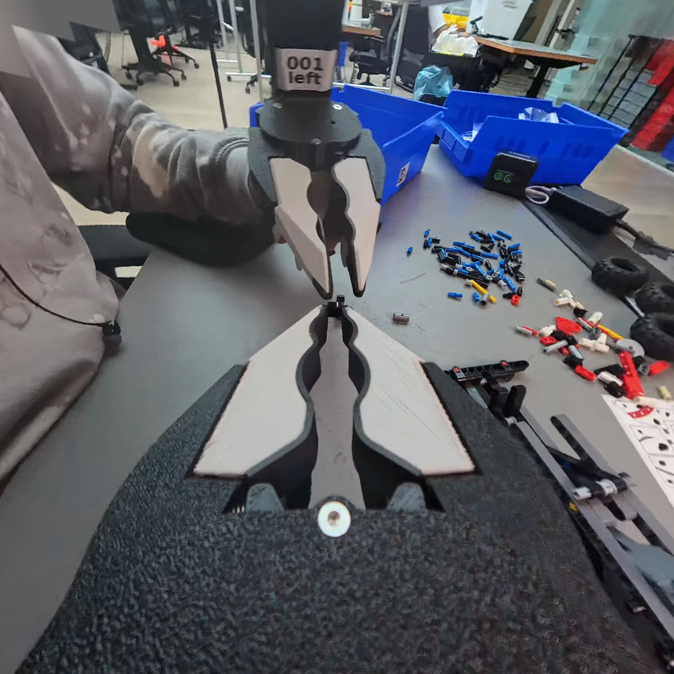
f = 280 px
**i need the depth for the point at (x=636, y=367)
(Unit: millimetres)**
283 millimetres

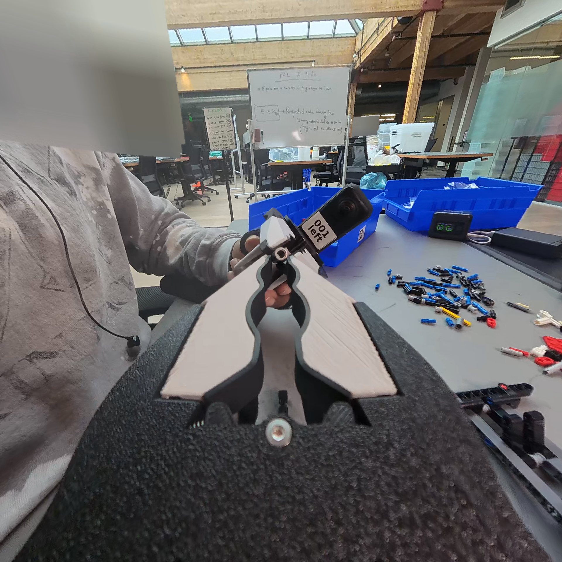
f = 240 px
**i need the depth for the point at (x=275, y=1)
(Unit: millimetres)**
3983 millimetres

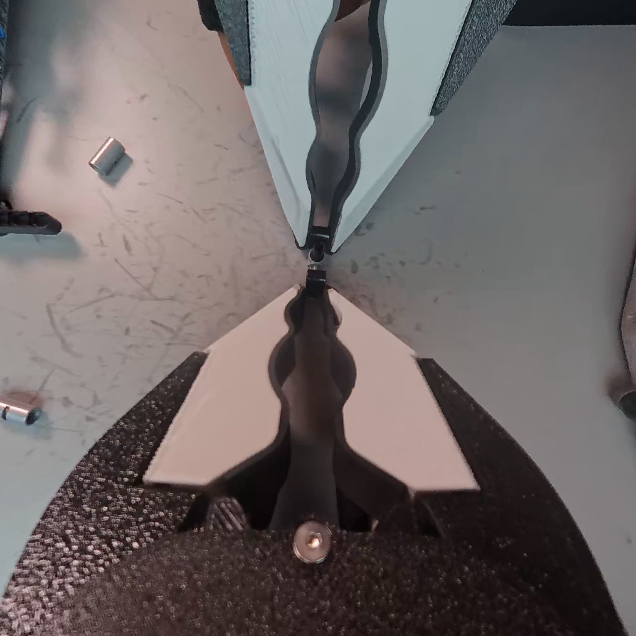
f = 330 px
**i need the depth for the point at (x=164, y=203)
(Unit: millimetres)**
158 millimetres

